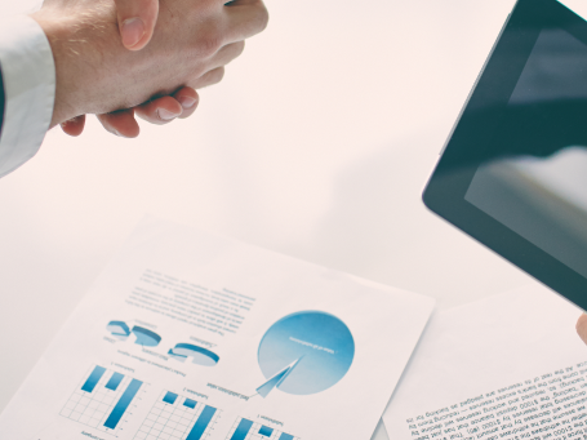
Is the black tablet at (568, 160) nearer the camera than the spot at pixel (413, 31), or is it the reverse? The black tablet at (568, 160)
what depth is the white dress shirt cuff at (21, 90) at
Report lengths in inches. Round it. Approximately 27 inches
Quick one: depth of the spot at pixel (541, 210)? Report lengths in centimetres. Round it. Approximately 66 centimetres
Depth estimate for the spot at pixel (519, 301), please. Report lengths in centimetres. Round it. Approximately 76 centimetres
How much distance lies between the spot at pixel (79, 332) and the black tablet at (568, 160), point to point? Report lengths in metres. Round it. Approximately 0.38 metres
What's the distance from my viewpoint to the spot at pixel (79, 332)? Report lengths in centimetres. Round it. Approximately 78 centimetres
